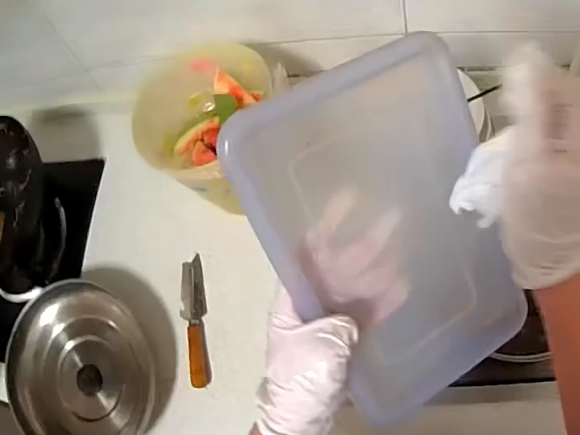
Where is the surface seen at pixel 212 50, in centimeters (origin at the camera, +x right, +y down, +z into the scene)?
(-12.0, -23.4, 69.4)

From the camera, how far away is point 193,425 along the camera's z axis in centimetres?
69.9

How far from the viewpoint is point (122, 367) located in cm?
72.4

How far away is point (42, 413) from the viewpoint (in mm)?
729

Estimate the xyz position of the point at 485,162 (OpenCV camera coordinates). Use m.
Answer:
(0.133, -0.037, 0.324)

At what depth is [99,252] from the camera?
86.3 cm

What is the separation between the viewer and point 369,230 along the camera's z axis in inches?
13.87

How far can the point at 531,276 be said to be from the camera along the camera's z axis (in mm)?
279

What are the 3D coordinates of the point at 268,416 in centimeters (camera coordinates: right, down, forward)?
(-2.1, 13.5, 32.7)

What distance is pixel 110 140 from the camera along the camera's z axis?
967 millimetres

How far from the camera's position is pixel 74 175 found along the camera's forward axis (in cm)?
91.9

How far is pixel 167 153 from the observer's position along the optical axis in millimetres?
671
